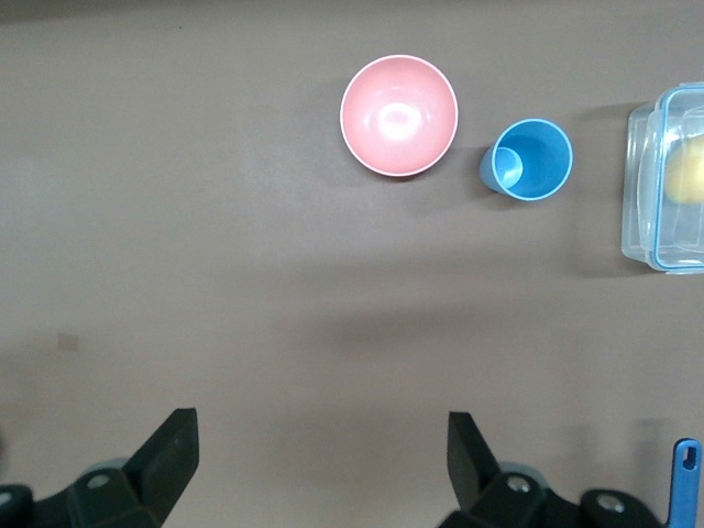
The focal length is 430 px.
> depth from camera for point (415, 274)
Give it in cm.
56.4 centimetres
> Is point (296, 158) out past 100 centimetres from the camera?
No
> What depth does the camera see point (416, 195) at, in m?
0.551 metres
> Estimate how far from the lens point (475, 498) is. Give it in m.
0.108 metres
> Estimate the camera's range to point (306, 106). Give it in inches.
21.3 inches
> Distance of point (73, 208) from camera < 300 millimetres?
No
